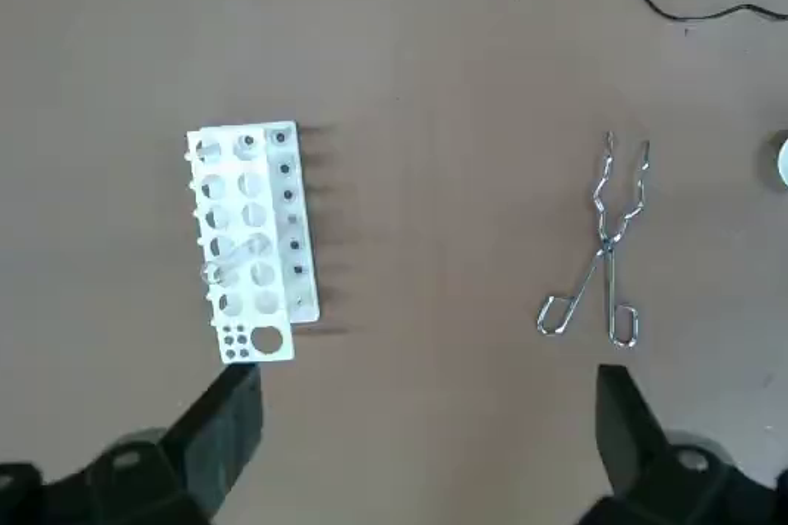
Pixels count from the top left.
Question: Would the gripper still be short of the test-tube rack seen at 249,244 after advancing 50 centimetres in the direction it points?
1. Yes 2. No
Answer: 2

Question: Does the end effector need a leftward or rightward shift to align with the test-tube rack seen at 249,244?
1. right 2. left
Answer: 2

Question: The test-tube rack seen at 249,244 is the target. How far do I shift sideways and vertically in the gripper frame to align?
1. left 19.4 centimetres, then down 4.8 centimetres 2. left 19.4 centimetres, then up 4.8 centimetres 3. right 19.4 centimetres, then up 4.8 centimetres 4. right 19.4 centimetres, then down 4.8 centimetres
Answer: 1

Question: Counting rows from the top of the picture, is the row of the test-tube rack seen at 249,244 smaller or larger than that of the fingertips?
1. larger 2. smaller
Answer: 2

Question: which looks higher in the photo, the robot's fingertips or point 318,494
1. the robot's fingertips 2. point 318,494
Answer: 1

